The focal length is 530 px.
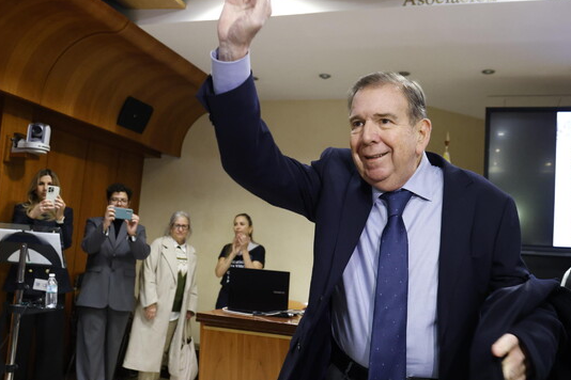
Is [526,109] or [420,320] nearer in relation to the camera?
[420,320]

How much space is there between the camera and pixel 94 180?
531cm

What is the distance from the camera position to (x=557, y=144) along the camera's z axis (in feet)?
14.1

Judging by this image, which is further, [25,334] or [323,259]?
[25,334]

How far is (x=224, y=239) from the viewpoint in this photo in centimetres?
588

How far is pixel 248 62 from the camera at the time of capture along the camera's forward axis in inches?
44.1

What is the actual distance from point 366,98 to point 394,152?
0.48 ft

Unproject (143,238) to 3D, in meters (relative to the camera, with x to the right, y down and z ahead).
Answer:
(-1.10, 0.38, 4.18)

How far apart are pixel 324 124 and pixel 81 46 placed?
2.46 metres

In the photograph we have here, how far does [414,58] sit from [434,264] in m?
3.37

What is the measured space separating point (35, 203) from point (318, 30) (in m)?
2.42

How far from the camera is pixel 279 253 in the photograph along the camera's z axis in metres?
5.67

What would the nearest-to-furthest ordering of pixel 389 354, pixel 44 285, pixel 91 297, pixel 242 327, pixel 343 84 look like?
pixel 389 354 → pixel 242 327 → pixel 44 285 → pixel 91 297 → pixel 343 84

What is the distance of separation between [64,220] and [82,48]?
137 centimetres

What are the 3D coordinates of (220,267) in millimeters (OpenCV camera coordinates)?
(-549, 665, 4538)

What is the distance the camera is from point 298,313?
301cm

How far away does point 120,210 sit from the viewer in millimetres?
4002

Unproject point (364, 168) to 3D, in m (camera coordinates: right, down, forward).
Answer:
(0.19, -0.05, 1.25)

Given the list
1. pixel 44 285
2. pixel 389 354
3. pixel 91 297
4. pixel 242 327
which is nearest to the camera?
pixel 389 354

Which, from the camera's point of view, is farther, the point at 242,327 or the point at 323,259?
the point at 242,327

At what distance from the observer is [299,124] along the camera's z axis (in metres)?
5.75

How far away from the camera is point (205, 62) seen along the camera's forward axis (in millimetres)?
4817

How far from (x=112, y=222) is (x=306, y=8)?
7.26 ft
